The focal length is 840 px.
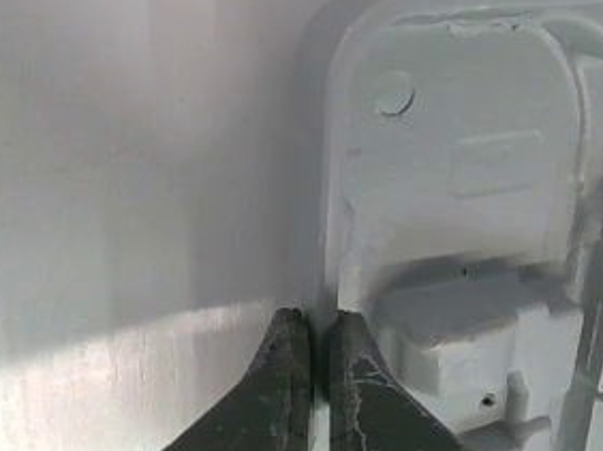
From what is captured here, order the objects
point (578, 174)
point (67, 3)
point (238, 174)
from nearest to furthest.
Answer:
1. point (67, 3)
2. point (238, 174)
3. point (578, 174)

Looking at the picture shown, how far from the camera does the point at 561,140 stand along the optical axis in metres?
0.165

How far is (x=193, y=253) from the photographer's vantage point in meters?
0.149

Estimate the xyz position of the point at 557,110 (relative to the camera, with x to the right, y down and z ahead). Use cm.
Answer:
(5.0, -2.3, 16.2)

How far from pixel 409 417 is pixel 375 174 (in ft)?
0.210

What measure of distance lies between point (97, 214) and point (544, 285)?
93 millimetres

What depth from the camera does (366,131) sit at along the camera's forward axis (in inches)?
5.78

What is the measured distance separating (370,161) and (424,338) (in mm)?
35

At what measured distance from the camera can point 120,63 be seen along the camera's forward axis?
0.429 feet

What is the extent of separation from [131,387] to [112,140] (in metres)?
0.048

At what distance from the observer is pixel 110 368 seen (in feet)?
0.497

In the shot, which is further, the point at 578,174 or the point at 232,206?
the point at 578,174

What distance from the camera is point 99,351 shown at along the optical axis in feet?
0.489

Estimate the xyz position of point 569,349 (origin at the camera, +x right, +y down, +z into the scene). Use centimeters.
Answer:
(5.7, 2.6, 17.5)

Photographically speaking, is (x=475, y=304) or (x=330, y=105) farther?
(x=475, y=304)

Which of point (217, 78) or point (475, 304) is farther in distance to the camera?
point (475, 304)

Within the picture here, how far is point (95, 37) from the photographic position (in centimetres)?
12.8

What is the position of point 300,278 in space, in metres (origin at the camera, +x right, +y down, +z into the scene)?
(0.000, 0.010, 0.155)

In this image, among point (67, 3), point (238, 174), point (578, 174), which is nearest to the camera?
point (67, 3)

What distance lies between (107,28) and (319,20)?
0.034 m

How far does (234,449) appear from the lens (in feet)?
0.283

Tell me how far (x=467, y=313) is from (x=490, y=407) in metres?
0.026

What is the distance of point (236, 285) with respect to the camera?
155mm
